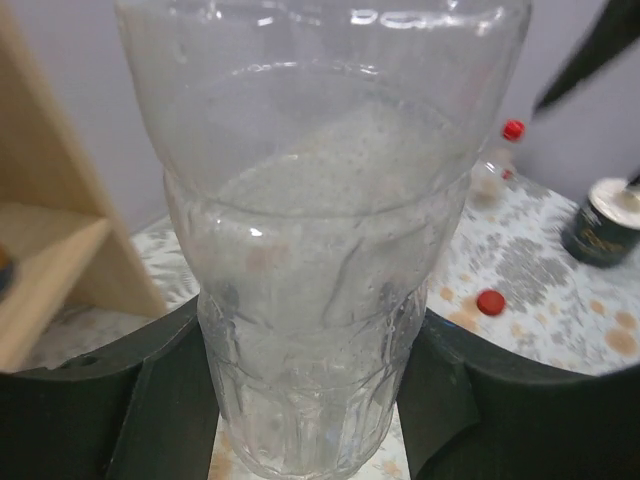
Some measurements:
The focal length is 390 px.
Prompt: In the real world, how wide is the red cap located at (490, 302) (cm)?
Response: About 3.8 centimetres, judging by the image.

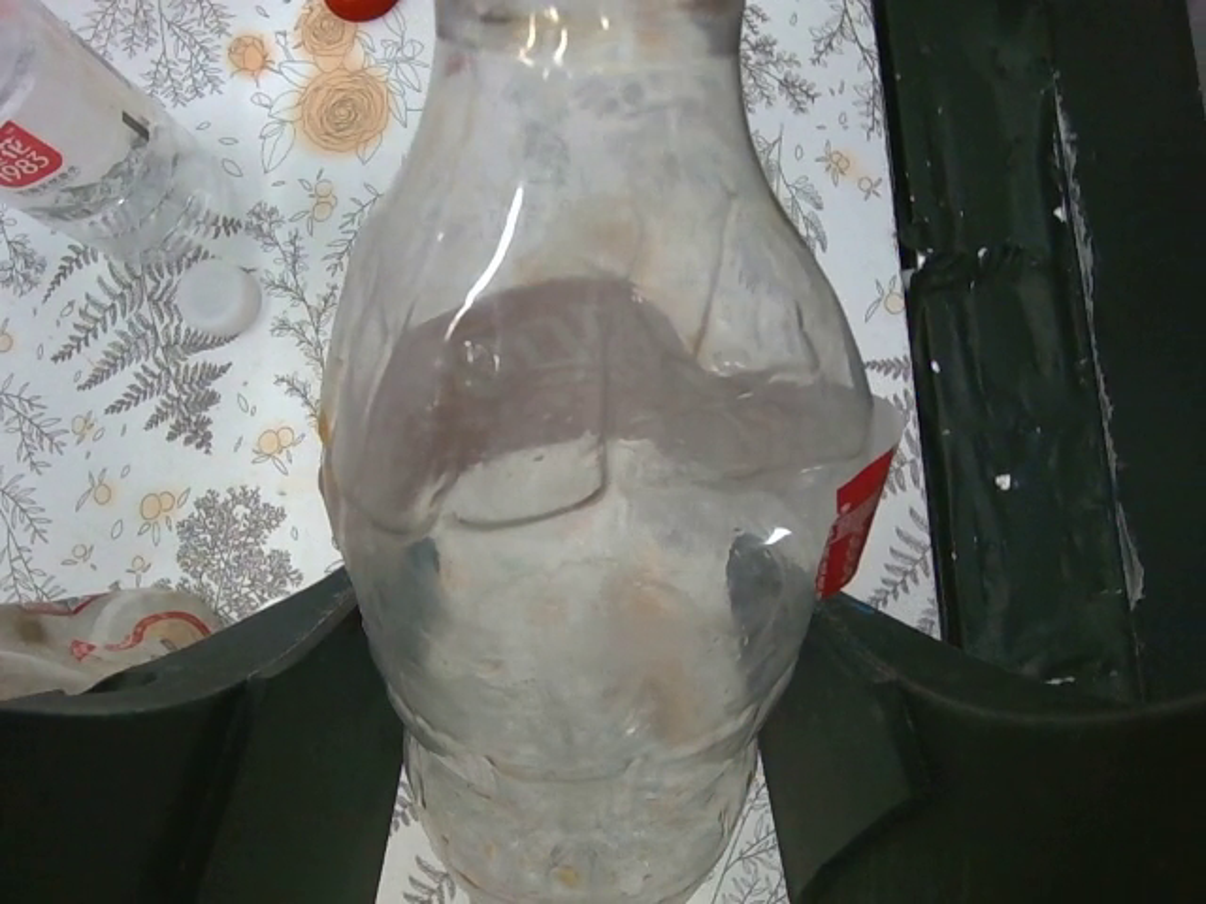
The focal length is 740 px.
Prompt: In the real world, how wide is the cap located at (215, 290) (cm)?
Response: About 3.6 centimetres, judging by the image.

